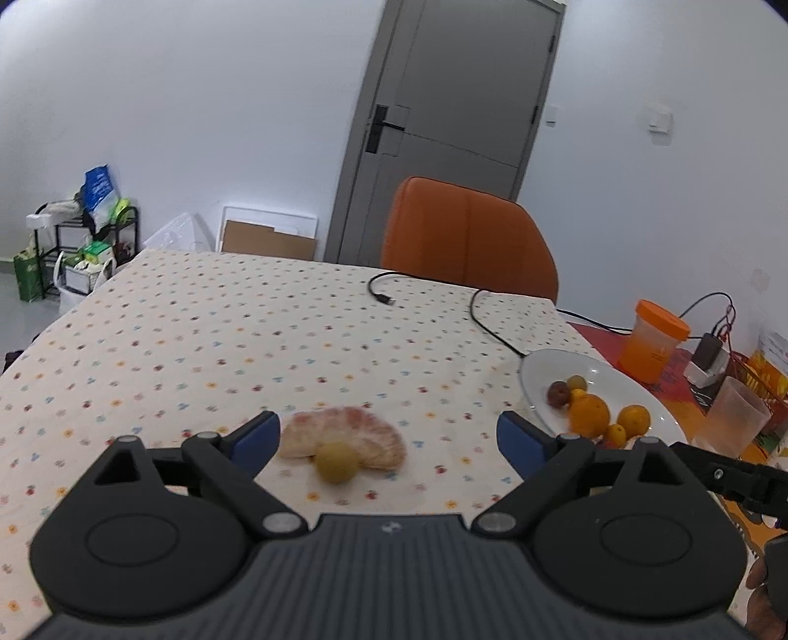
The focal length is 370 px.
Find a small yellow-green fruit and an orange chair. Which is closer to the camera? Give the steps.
Small yellow-green fruit: at (336, 462), depth ~ 20.6 cm
Orange chair: at (468, 236), depth ~ 76.7 cm
Compare the depths: 20.6 < 76.7
Answer: small yellow-green fruit
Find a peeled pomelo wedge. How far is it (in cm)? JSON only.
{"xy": [344, 435], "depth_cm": 23.5}
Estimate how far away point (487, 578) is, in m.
0.04
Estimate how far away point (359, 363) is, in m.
0.34
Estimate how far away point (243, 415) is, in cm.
24.7
